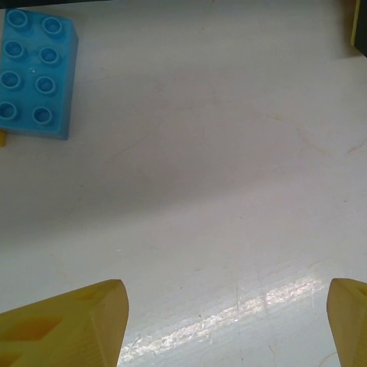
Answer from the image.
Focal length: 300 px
The gap between the jaw tips and the blue lego at [36, 76] is about 15 cm.
